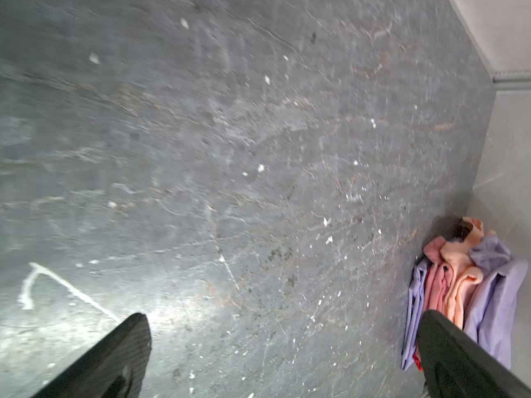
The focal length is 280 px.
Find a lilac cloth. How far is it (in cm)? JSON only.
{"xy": [418, 279], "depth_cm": 48.9}
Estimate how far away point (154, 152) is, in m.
0.183
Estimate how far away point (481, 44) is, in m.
0.568
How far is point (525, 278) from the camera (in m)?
0.608
